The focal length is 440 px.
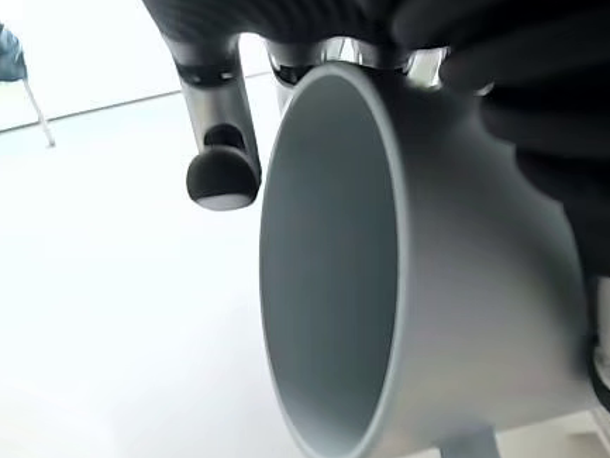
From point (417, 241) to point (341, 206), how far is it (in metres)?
0.06

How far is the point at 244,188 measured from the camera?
0.14 metres

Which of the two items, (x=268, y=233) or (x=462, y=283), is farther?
(x=268, y=233)

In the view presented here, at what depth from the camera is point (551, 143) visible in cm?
5.4

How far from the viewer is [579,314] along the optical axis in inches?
2.96

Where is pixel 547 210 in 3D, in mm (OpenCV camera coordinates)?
(45, -4, 78)

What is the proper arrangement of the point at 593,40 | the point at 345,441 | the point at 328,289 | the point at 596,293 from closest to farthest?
the point at 593,40 < the point at 596,293 < the point at 345,441 < the point at 328,289

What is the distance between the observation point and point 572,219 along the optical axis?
0.06 m

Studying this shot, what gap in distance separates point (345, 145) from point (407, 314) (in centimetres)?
6.1

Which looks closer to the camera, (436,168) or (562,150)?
(562,150)

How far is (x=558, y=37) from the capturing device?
0.150 ft

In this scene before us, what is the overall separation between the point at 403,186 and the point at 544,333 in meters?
0.04

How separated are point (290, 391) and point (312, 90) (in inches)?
3.25

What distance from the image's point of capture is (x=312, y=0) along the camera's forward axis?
0.252ft

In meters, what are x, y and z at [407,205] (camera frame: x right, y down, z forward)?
(0.018, -0.004, 0.074)

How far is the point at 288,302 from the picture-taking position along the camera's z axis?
5.48 inches

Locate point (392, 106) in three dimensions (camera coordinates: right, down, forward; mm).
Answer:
(16, -22, 82)

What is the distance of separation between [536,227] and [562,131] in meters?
0.03

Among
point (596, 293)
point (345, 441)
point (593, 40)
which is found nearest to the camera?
point (593, 40)

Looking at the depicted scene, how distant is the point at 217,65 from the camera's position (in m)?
0.12

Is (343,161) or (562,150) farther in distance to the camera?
(343,161)

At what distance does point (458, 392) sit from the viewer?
0.07 m
